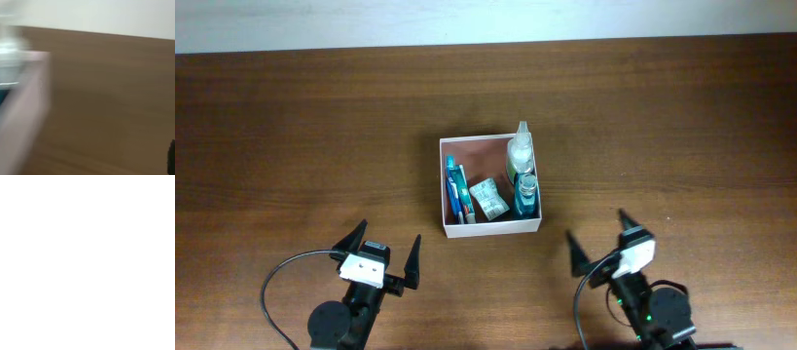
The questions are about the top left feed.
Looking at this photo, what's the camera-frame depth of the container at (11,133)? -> ~25.0 cm
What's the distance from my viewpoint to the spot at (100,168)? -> ~29.8 cm
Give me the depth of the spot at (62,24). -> ~63.8 cm
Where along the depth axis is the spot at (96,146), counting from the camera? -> ~32.5 cm
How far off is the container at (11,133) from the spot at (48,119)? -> ~10.9 cm
